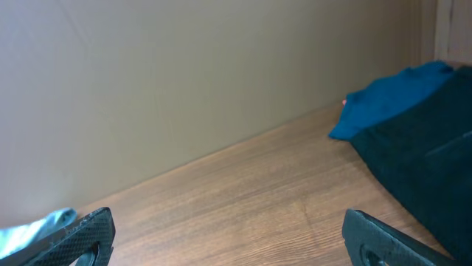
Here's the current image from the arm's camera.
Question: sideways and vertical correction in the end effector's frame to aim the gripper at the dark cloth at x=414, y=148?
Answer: Right by 25.8 centimeters / down by 9.2 centimeters

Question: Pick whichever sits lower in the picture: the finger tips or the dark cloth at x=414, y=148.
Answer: The finger tips

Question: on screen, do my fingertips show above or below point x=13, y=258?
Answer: Above

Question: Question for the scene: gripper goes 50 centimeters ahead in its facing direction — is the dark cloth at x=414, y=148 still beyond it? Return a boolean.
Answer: False

